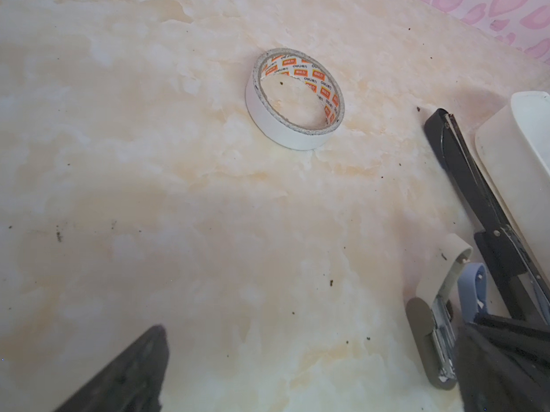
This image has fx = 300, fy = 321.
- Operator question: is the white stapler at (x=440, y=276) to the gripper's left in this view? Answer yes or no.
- no
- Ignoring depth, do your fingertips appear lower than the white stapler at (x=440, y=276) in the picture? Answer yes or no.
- yes
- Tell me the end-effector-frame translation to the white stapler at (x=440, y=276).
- 10.1 centimeters to the right, 7.4 centimeters down, 10.2 centimeters forward
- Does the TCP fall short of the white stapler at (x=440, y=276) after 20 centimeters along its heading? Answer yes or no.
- no
